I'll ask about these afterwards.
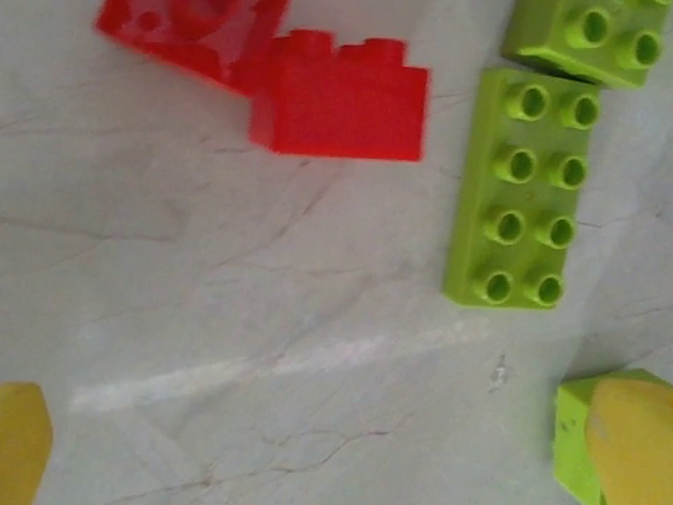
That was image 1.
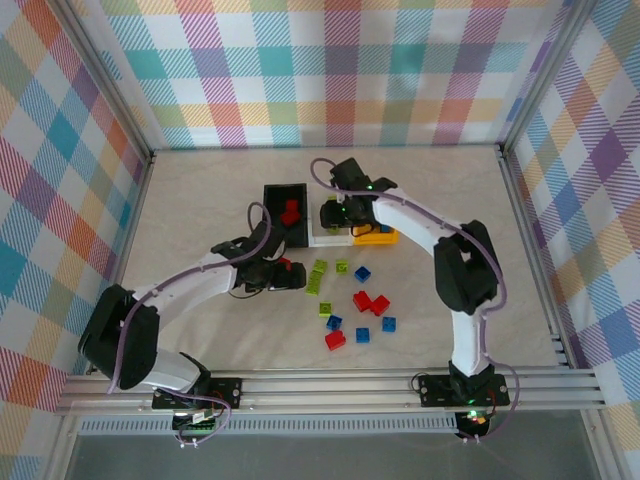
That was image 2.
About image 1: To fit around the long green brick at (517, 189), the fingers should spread 3.2 centimeters.
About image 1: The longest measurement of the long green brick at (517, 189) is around 6.1 centimeters.
